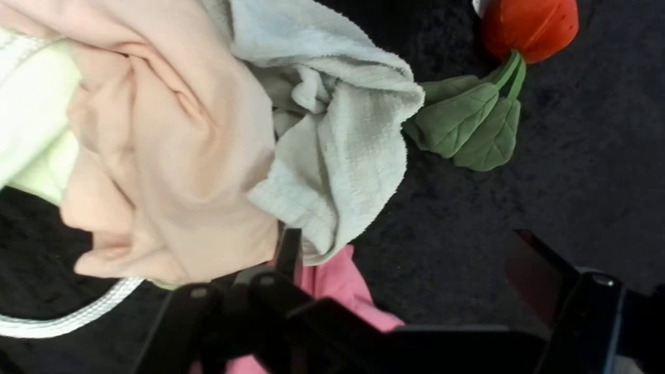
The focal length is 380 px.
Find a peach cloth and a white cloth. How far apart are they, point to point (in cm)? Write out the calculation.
Peach cloth: pixel (172, 117), depth ≈ 23.6 cm
White cloth: pixel (345, 94), depth ≈ 29.9 cm
Offset in the image plane ≈ 11.3 cm
Depth offset = 29.9 - 23.6 = 6.3 cm
Distance = √(offset in the image plane² + depth offset²) = √(11.3² + 6.3²) = 12.9 cm
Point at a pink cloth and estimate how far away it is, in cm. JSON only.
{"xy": [333, 281], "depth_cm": 33.9}
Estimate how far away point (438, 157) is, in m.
0.391
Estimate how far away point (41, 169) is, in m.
0.283
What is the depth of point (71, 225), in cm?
26.2
